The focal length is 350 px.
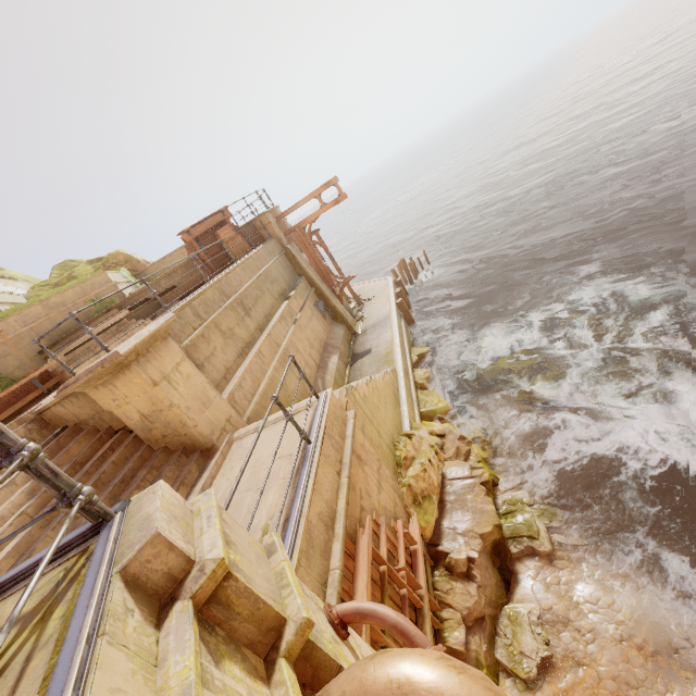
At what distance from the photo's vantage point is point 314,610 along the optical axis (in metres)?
2.62

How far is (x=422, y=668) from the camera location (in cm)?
181

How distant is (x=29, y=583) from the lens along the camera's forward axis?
1.40m

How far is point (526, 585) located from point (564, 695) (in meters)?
1.54

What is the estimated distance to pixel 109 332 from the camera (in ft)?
37.8

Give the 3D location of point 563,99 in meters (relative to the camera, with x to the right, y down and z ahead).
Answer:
(39.58, -45.57, 63.81)

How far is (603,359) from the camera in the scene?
1030 centimetres

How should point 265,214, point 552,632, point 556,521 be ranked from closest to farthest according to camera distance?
1. point 552,632
2. point 556,521
3. point 265,214

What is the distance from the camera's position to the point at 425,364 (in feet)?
49.7

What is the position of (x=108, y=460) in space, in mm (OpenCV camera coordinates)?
(-4258, 1999, 6180)

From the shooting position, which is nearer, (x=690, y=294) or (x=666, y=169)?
(x=690, y=294)

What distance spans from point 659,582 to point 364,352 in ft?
36.1

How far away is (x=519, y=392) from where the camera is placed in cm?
1109

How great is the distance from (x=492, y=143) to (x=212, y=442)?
80.7 metres

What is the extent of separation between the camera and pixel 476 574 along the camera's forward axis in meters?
6.30

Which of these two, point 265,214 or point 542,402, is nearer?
point 542,402

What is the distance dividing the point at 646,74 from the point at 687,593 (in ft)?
202

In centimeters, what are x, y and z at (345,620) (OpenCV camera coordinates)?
(-2, 216, 277)

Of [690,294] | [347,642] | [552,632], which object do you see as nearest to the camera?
[347,642]

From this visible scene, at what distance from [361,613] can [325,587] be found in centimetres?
134

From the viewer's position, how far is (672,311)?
10820mm

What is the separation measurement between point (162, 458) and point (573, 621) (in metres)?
7.50

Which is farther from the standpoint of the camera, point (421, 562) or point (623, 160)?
point (623, 160)
